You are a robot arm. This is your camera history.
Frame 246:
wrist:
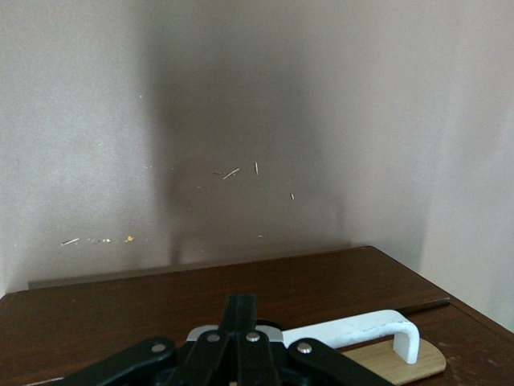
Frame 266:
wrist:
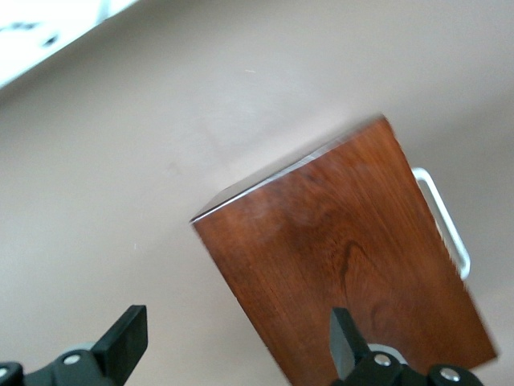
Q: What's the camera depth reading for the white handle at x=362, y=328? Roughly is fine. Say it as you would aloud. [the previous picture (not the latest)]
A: Sixteen centimetres
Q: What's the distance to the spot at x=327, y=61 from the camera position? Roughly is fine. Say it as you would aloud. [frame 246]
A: Twenty-eight centimetres
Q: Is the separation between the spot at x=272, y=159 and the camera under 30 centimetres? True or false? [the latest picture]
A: False
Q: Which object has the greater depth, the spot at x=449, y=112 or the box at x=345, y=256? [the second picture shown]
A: The spot at x=449, y=112
